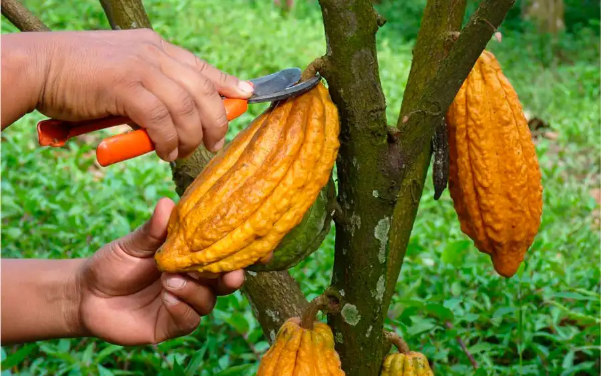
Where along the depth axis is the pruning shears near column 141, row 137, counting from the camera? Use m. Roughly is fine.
0.71
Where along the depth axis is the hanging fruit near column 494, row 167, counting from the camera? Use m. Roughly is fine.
0.88
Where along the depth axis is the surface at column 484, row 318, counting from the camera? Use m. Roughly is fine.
1.30
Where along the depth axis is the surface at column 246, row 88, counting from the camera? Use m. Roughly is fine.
0.75
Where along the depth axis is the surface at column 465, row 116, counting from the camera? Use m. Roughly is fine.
0.89
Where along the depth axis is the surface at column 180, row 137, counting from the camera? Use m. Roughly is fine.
0.72
